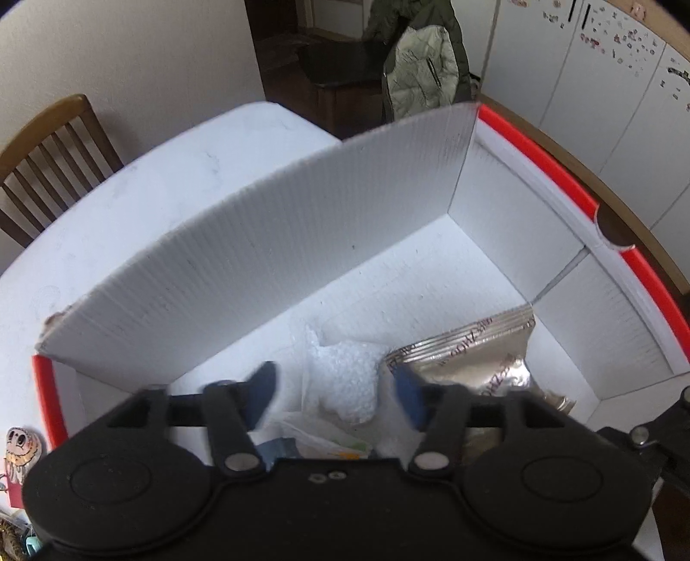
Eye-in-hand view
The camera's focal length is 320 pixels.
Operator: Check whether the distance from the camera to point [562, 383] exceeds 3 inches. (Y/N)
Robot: Y
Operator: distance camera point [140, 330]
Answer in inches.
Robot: 5.6 inches
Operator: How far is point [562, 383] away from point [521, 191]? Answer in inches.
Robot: 5.4 inches
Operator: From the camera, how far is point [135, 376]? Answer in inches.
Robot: 6.5 inches
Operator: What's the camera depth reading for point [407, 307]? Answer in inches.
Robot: 8.5 inches
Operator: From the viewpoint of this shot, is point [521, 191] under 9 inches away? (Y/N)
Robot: Y
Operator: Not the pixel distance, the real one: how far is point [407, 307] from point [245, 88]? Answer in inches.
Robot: 43.6 inches
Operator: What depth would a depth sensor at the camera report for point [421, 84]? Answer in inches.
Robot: 35.2 inches
